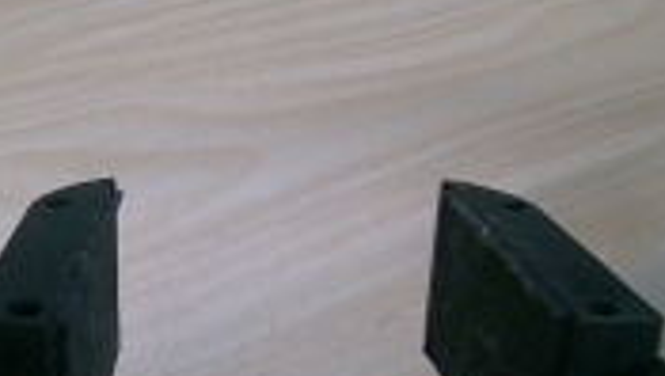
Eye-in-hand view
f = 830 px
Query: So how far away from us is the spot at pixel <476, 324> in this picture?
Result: 102 mm
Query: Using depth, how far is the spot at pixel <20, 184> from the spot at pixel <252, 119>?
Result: 71 mm
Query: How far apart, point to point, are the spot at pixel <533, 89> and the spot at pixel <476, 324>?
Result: 204 mm
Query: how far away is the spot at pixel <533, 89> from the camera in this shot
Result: 293 mm
